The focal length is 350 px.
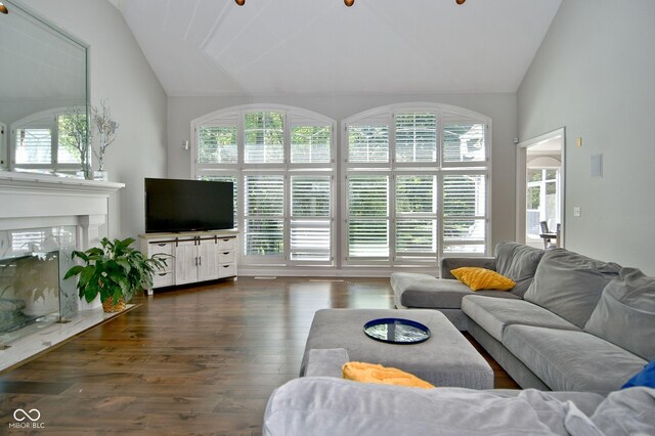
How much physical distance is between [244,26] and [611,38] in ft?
14.5

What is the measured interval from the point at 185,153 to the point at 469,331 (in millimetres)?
5303

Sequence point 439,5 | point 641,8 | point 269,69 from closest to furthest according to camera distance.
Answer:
1. point 641,8
2. point 439,5
3. point 269,69

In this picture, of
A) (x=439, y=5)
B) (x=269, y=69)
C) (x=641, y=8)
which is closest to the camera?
(x=641, y=8)

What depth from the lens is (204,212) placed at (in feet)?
18.1

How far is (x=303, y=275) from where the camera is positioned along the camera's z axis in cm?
599

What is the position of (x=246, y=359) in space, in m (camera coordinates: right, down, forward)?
(-0.66, 1.15, 2.81)

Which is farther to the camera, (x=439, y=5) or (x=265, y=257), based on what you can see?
(x=265, y=257)

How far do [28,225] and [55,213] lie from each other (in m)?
0.27

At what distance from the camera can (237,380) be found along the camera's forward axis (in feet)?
8.14

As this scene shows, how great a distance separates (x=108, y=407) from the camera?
7.06ft

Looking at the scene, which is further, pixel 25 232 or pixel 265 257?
pixel 265 257

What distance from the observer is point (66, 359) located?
9.23ft

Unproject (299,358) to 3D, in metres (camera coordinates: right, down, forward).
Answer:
(-0.23, 1.16, 2.85)

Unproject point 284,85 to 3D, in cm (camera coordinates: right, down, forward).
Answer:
(-73, -223, 581)

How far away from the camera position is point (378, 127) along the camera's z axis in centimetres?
594

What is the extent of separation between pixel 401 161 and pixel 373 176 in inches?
21.6

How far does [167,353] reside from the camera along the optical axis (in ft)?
9.60

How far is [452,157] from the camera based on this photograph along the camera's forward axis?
587 cm

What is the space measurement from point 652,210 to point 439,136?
3177 mm

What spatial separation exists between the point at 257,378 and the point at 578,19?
529cm

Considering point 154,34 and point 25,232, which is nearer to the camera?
point 25,232

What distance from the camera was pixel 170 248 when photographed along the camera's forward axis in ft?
16.6
